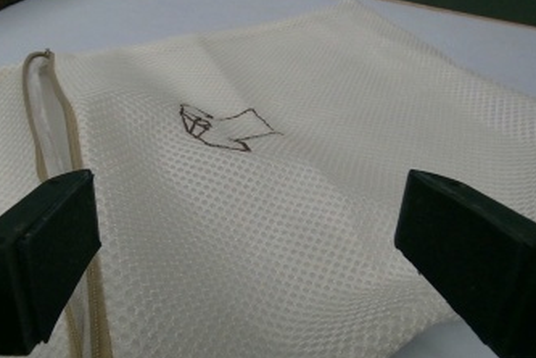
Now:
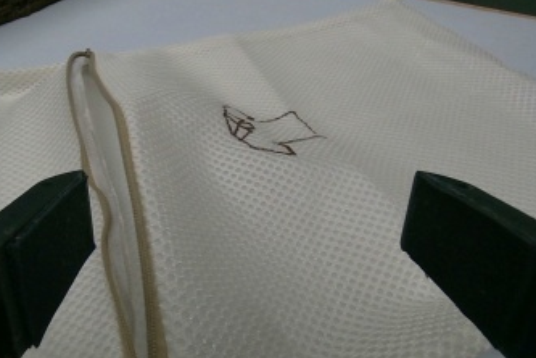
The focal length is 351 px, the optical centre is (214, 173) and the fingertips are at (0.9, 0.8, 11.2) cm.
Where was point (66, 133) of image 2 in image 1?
[22, 133]
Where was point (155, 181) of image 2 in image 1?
[104, 179]
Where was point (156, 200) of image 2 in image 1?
[104, 198]
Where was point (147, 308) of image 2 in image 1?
[90, 305]
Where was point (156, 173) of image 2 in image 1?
[106, 171]
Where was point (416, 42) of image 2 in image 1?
[372, 41]
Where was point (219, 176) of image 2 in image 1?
[173, 173]
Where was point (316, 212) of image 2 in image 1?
[269, 206]
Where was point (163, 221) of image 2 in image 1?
[110, 218]
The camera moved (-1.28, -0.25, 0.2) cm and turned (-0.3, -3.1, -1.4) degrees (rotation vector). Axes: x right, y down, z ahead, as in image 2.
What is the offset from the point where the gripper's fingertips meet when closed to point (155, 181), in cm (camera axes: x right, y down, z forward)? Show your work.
Same point in image 1: (104, 179)
Lens distortion: small
Corrected for the turn = (104, 179) rotated by (0.3, 3.1, 1.4) degrees = (124, 175)
Parallax in x = 124 - 155 = -31 px
Pixels from centre = 124 - 214 = -90 px
Depth = (focal length · move right - pixels from centre · move ahead) / parallax = (351 · (-1.28) - (-90) · 0.2) / (-31) = (-449.28 - (-18)) / (-31) = -431.28 / (-31) = 13.9 cm
Right of the camera = (x - centre x) · depth / focal length = (155 - 214) · 13.9 / 351 = -2.3 cm
Down from the camera = (y - centre y) · depth / focal length = (181 - 173) · 13.9 / 351 = 0.3 cm
From the fingertips = (right, down, depth) - fingertips = (-2.3, 0.3, 13.9) - (0.9, 0.8, 11.2) = (-3.2, -0.5, 2.7) cm
Between the fingers? no
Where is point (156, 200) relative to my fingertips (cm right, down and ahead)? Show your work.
Same point in image 1: (104, 198)
Lens distortion: small
Corrected for the turn = (104, 198) rotated by (0.3, 3.1, 1.4) degrees = (124, 193)
Parallax in x = 124 - 156 = -32 px
Pixels from centre = 124 - 214 = -90 px
Depth = (focal length · move right - pixels from centre · move ahead) / parallax = (351 · (-1.28) - (-90) · 0.2) / (-32) = (-449.28 - (-18)) / (-32) = -431.28 / (-32) = 13.5 cm
Right of the camera = (x - centre x) · depth / focal length = (156 - 214) · 13.5 / 351 = -2.2 cm
Down from the camera = (y - centre y) · depth / focal length = (200 - 173) · 13.5 / 351 = 1.0 cm
From the fingertips = (right, down, depth) - fingertips = (-2.2, 1.0, 13.5) - (0.9, 0.8, 11.2) = (-3.1, 0.2, 2.3) cm
Between the fingers? no
